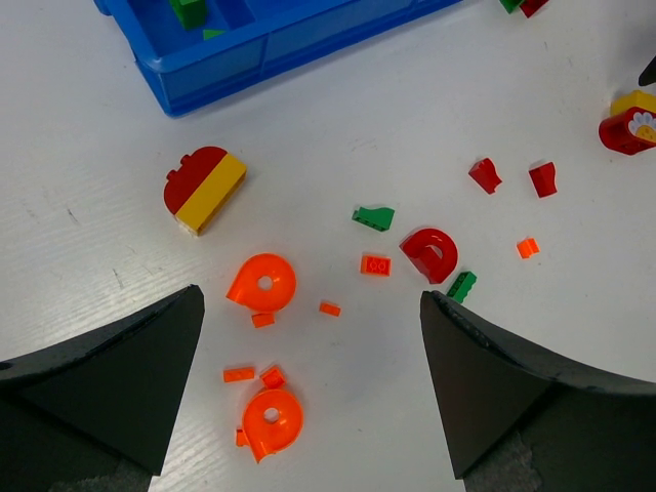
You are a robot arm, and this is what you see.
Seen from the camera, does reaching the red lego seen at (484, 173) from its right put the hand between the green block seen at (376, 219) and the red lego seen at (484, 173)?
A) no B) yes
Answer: A
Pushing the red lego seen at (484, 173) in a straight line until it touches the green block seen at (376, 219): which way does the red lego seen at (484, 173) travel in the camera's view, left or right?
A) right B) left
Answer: B
